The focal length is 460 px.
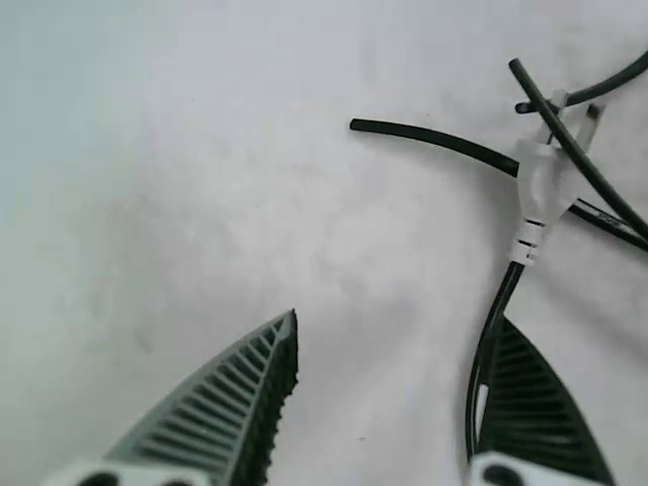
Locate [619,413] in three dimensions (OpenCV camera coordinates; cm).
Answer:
(8.9, 5.2, 13.9)

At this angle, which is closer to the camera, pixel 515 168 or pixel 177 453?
pixel 177 453

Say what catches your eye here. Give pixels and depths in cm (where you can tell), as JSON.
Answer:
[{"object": "cord", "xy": [435, 138]}, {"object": "two-prong plug", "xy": [536, 181], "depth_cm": 14.8}]

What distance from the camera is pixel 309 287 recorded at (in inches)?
6.69

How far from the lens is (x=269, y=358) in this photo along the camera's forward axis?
4.16 inches

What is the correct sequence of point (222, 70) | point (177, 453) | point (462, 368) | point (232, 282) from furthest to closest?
point (222, 70) > point (232, 282) > point (462, 368) > point (177, 453)

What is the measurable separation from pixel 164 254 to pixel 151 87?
0.077 meters

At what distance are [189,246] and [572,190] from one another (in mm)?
142

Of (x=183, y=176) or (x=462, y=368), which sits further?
(x=183, y=176)

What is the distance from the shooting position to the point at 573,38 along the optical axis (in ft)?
0.539

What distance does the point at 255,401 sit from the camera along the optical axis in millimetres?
94

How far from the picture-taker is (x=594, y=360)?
14.3 cm

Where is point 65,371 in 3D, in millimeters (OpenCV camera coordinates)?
(-106, 52, 188)

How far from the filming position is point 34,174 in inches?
8.28

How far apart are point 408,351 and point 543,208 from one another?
0.214 feet

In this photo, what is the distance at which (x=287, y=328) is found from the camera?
4.59 inches

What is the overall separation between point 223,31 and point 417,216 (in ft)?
0.394

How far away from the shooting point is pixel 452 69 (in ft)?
0.570
